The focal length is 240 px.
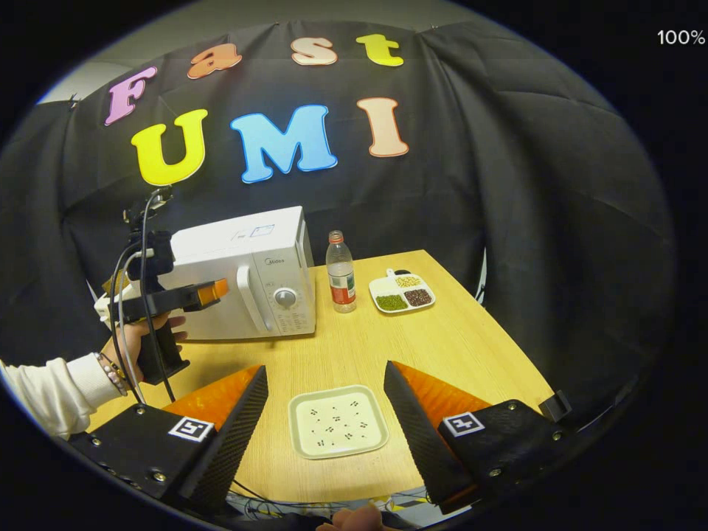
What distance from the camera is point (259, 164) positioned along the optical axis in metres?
0.672

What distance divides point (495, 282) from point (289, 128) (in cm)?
96.5

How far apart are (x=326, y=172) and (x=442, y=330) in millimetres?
645

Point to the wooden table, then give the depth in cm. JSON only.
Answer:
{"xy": [468, 346], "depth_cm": 41.0}

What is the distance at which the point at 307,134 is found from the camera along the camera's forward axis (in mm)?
668

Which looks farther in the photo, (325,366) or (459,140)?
(459,140)

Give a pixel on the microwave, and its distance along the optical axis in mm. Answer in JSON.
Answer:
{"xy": [247, 273], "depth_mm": 378}

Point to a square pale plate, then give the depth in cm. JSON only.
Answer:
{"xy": [338, 431], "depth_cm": 27.2}

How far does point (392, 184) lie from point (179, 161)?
77.6cm

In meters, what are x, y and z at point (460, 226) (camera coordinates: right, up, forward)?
(0.441, 0.182, 0.884)

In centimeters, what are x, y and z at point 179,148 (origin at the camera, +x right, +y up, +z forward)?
(-59.0, 48.2, 55.4)

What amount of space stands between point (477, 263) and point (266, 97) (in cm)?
112.0

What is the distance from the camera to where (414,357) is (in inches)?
16.18

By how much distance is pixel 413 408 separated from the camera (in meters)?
0.091

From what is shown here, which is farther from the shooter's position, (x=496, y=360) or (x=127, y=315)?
(x=496, y=360)

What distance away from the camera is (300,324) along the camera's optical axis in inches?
18.28

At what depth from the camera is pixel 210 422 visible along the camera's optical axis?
6.5 cm

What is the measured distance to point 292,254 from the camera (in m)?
0.387

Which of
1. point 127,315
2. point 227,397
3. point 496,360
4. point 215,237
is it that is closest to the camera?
point 227,397

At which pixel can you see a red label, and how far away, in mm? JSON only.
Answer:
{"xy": [343, 294], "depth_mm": 531}

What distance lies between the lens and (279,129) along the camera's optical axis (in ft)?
2.087
